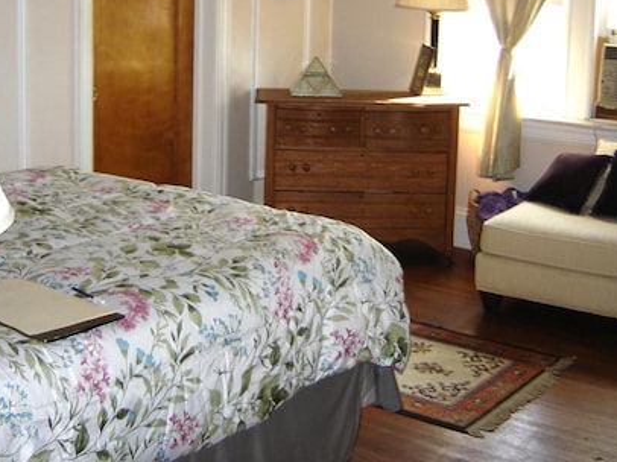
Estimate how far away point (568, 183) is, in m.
4.98
